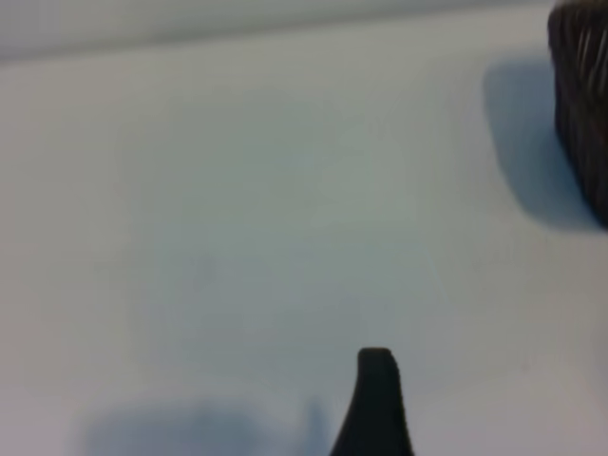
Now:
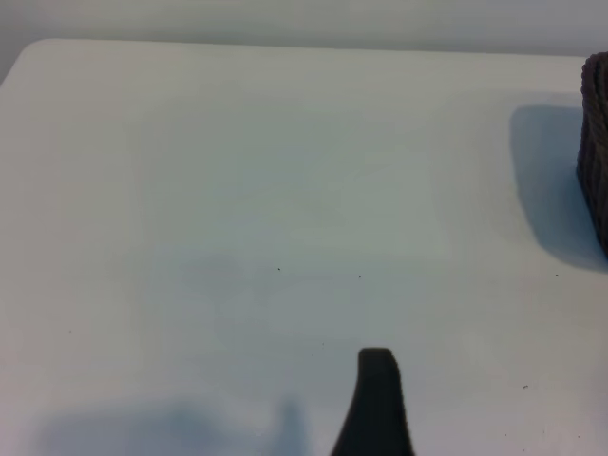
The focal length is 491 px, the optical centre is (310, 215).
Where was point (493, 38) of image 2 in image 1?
out of view
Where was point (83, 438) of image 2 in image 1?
out of view
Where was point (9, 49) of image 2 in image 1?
out of view
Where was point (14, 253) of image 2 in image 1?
out of view
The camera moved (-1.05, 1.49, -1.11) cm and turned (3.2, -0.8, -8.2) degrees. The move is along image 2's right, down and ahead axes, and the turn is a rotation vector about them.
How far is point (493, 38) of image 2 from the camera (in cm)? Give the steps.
Same point in image 1: out of view, so can't triangulate
Estimated depth ≈ 47.1 cm
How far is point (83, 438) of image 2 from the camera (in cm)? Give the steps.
Same point in image 1: out of view, so can't triangulate
Estimated depth ≈ 22.3 cm
